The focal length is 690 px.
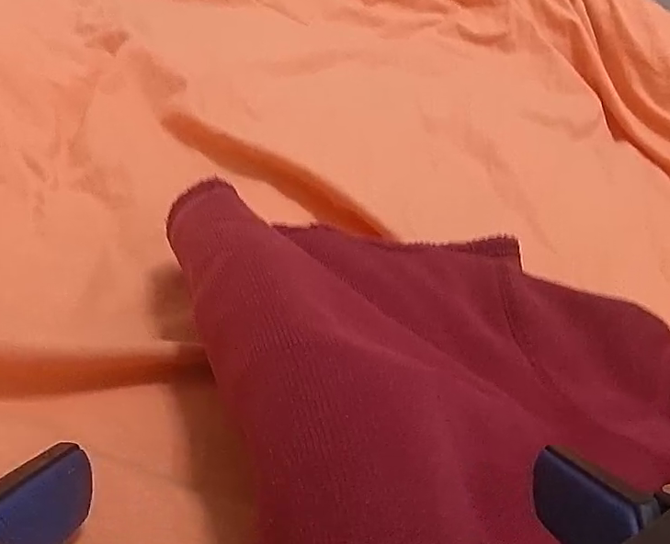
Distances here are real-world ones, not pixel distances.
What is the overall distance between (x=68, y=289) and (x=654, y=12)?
84.1cm

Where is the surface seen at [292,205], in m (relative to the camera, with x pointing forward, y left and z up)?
(0.373, 0.023, 0.036)

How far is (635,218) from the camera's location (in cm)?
56.2

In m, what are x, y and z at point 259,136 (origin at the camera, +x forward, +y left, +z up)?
(0.409, 0.045, 0.082)

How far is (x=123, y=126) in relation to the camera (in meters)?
0.372

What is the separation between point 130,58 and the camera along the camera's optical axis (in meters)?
0.409

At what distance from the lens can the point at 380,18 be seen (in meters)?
0.699

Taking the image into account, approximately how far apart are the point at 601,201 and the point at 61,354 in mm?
477

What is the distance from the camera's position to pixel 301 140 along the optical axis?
1.408 feet

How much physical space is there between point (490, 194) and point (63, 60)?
302mm

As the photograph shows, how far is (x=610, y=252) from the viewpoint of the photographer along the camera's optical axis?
0.487m

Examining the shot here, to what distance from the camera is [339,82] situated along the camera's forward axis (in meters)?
0.528

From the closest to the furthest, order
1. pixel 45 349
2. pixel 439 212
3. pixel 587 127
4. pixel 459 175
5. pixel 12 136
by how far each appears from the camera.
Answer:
1. pixel 45 349
2. pixel 12 136
3. pixel 439 212
4. pixel 459 175
5. pixel 587 127

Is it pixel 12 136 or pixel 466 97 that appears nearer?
pixel 12 136

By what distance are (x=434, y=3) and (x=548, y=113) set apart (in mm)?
212

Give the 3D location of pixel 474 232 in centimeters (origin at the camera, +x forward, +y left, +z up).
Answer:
(42.1, -8.6, 2.4)

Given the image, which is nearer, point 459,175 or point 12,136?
point 12,136

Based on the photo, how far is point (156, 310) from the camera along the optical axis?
27.4cm

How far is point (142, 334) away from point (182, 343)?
0.065ft

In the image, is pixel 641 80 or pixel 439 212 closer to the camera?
pixel 439 212

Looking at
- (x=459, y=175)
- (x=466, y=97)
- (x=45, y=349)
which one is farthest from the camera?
(x=466, y=97)

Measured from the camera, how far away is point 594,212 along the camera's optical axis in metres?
0.527

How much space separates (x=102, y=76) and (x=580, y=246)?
0.343 meters
